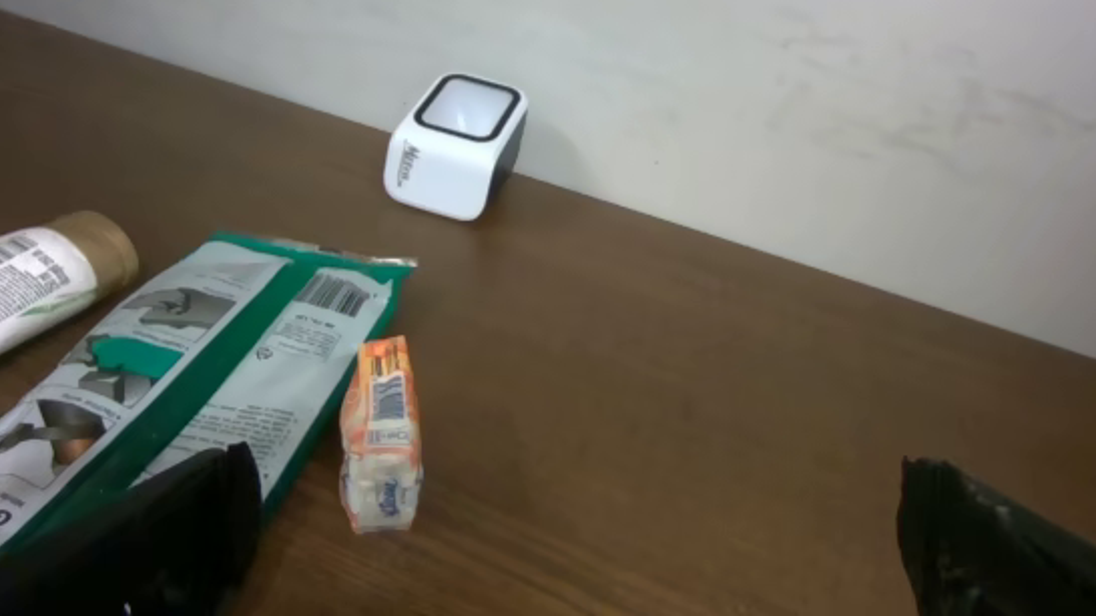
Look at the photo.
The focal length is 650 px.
What depth would a depth sensor at the camera report for the orange-red packet in mm? Tell me briefly. Answer: Depth: 261 mm.
Let's figure out how wide the orange-red packet is. Report lengths in mm. Tell me briefly. Answer: My estimate is 31 mm.
Tell me the actual length of the orange-red packet. Report lengths in mm. Tell me briefly. Answer: Around 83 mm long.
